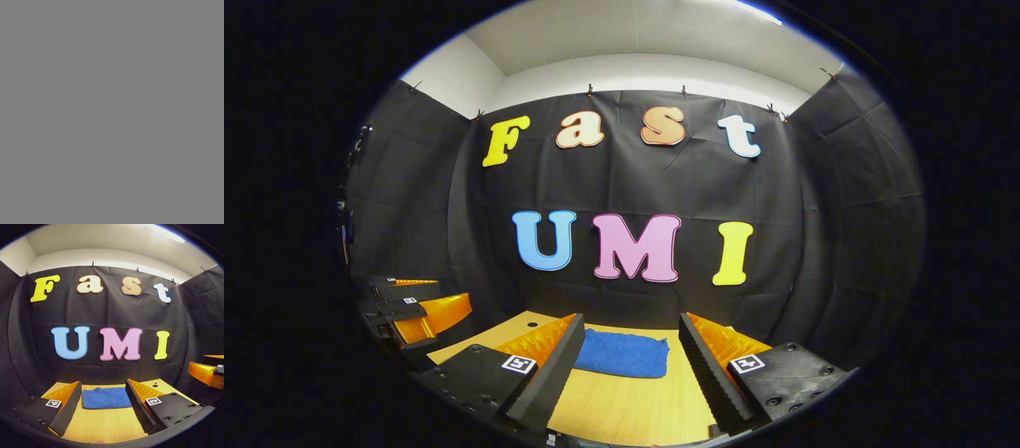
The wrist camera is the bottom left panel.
Query: Quick sanity check: pixel [131, 373] more than 36 cm out from the camera?
Result: Yes
Query: What's the depth of pixel [161, 322] in this frame?
Result: 58.9 cm
Query: How far from the camera would you say pixel [95, 337] is?
Result: 55.1 cm
